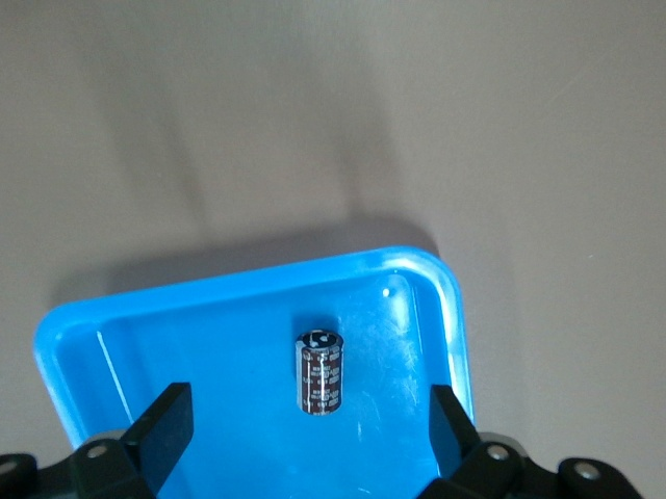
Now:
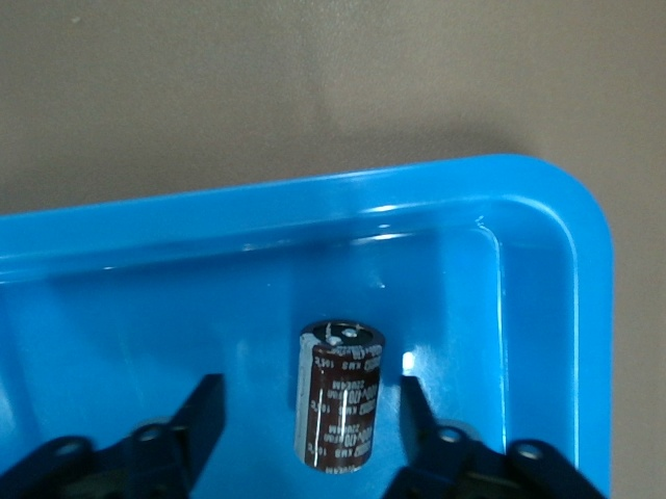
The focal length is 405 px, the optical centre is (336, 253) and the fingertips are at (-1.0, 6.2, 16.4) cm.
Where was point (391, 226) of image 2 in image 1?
[346, 276]
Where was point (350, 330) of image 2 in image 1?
[324, 336]
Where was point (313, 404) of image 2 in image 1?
[304, 378]
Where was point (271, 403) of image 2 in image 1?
[281, 374]
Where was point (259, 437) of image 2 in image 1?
[278, 396]
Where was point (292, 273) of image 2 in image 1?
[290, 304]
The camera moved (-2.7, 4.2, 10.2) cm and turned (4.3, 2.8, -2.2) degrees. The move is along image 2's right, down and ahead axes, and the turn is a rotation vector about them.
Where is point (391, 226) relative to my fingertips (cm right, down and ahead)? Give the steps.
In image 1: (346, 276)
Lens distortion: small
With the camera's turn undone = (346, 276) rotated by (-4.3, -2.8, 2.2) degrees = (325, 307)
Parallax in y = 307 − 226 = 81 px
Pixels from centre = 307 − 253 = 54 px
Depth = (focal length × move down − pixels from centre × move ahead) ÷ parallax = (405 × 4.2 − 54 × 10.2) ÷ 81 = (1701 − 550.8) ÷ 81 = 1150.2 ÷ 81 = 14.2 cm
Right of the camera = (x − centre x) × depth ÷ focal length = (391 − 336) × 14.2 ÷ 405 = 1.9 cm
Down from the camera = (y − centre y) × depth ÷ focal length = (226 − 253) × 14.2 ÷ 405 = -0.9 cm
From the fingertips = (right, down, depth) − fingertips = (1.9, -0.9, 14.2) − (-1.0, 6.2, 16.4) = (2.9, -7.1, -2.2) cm
If I closed now, would that point be between the fingertips? no
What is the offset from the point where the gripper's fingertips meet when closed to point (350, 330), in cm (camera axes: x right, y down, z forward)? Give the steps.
In image 1: (324, 336)
Lens distortion: small
With the camera's turn undone = (324, 336) rotated by (-4.3, -2.8, 2.2) degrees = (300, 368)
Parallax in x = 300 − 350 = -50 px
Pixels from centre = 300 − 336 = -36 px
Depth = (focal length × move right − pixels from centre × move ahead) ÷ parallax = (405 × (-2.7) − (-36) × 10.2) ÷ (-50) = (-1093.5 − (-367.2)) ÷ (-50) = -726.3 ÷ (-50) = 14.5 cm
Right of the camera = (x − centre x) × depth ÷ focal length = (350 − 336) × 14.5 ÷ 405 = 0.5 cm
Down from the camera = (y − centre y) × depth ÷ focal length = (330 − 253) × 14.5 ÷ 405 = 2.8 cm
From the fingertips = (right, down, depth) − fingertips = (0.5, 2.8, 14.5) − (-1.0, 6.2, 16.4) = (1.5, -3.4, -1.9) cm
If I closed now, would that point be between the fingertips? no
